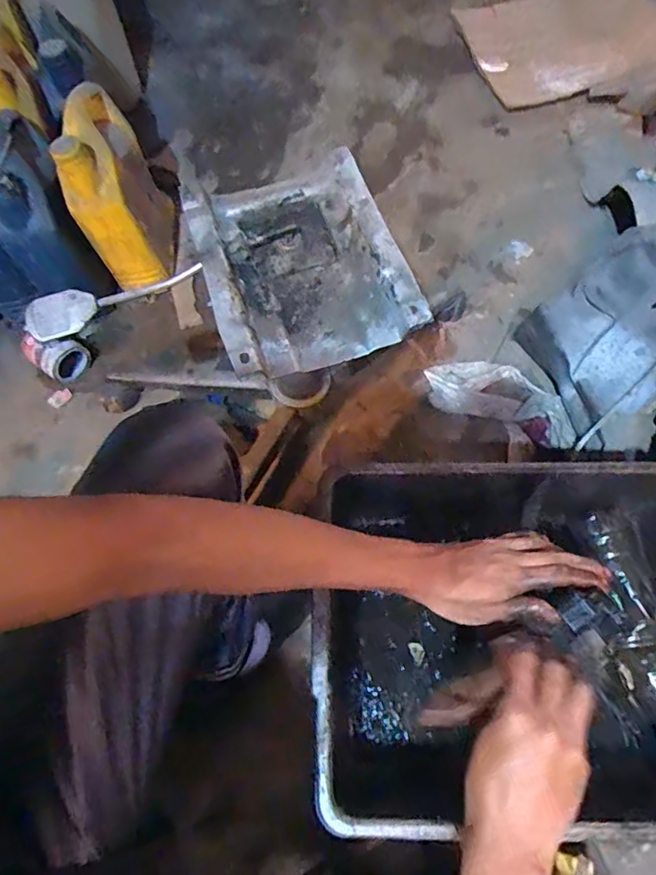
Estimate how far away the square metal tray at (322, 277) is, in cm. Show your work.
Opposite edges: (185, 171), (431, 318)
Real size ≈ 26.9 cm
Size in pixels = √((431 − 185)² + (318 − 171)²) = 287 px
Focal length ≈ 530 px
Distance = focal length × real size / size in pixels = 530 × 26.9 / 287 = 49.7 cm
